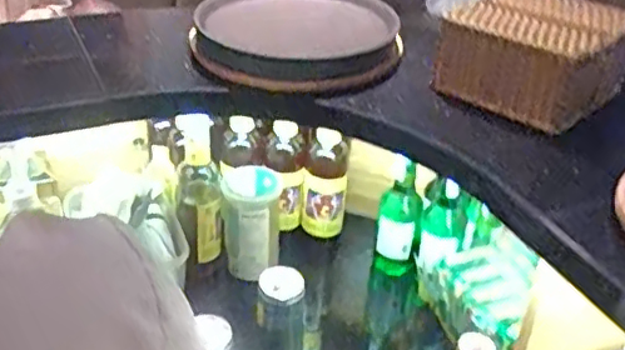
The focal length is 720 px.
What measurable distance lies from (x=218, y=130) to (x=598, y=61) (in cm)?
50.8

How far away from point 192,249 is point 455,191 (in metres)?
0.385

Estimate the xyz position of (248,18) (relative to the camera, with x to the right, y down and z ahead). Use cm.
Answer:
(-9.9, -24.2, 109.2)

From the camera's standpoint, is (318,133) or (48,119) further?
(318,133)

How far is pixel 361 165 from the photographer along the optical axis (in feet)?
3.772

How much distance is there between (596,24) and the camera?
33.69 inches

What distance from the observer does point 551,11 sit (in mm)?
899

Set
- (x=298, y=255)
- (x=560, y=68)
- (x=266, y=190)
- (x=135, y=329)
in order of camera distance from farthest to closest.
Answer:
(x=298, y=255) → (x=266, y=190) → (x=560, y=68) → (x=135, y=329)

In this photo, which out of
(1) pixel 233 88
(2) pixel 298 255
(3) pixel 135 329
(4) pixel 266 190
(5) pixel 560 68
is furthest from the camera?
(2) pixel 298 255

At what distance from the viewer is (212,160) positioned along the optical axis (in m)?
1.002

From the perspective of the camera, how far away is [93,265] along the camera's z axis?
13.16 inches

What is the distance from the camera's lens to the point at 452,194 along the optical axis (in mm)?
1038

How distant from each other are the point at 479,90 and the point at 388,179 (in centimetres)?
29.9

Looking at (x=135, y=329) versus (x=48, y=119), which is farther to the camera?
(x=48, y=119)

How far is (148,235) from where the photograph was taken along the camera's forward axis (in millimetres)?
997

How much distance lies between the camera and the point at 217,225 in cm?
103.7

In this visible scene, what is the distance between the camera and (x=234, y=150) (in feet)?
3.507

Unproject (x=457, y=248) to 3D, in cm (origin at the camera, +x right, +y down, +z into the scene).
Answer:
(20.6, 10.5, 106.4)

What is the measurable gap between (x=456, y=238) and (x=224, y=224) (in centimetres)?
33.4

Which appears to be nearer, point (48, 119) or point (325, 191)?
point (48, 119)

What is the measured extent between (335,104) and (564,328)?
0.377 meters

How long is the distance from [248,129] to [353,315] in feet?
1.260

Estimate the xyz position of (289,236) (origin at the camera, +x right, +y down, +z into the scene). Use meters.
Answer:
(-0.038, 0.100, 1.163)
